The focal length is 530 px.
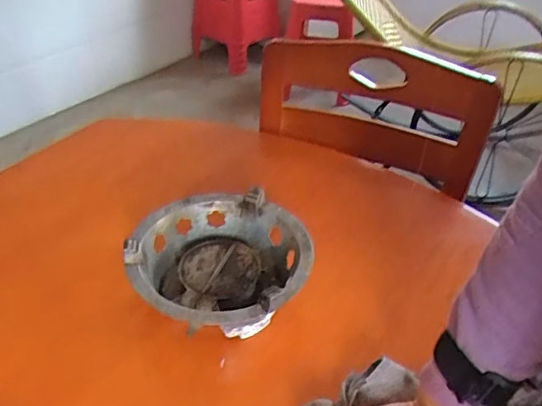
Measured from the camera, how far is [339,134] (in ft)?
3.189

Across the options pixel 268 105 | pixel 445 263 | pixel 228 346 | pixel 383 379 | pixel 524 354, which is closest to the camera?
pixel 524 354

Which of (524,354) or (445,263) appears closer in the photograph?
(524,354)

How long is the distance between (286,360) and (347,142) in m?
0.499

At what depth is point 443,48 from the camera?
8.091ft

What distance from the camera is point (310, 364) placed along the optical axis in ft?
1.854

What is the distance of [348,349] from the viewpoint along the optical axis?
1.908 ft

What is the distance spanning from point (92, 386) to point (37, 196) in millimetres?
378

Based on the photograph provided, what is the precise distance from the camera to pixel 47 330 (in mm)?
574

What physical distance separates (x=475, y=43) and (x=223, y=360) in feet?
7.896

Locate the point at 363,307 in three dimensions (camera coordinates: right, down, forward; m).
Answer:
(0.108, 0.121, 0.613)

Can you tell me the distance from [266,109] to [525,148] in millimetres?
1776

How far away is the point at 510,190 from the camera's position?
91.44 inches

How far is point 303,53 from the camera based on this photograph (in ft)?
3.109

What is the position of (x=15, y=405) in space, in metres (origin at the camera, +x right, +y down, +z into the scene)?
(-0.241, 0.191, 0.504)

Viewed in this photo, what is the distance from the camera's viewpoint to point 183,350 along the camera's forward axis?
559 mm

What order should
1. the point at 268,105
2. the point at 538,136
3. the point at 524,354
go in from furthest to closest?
the point at 538,136
the point at 268,105
the point at 524,354

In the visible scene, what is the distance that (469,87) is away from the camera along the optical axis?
3.247 ft

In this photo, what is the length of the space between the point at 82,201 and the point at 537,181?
2.125 feet

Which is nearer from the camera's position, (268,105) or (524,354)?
(524,354)

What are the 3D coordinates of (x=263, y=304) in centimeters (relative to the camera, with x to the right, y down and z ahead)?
(-0.7, 9.8, 51.2)

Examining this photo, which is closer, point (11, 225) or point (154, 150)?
point (11, 225)

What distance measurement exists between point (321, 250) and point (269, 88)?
16.11 inches
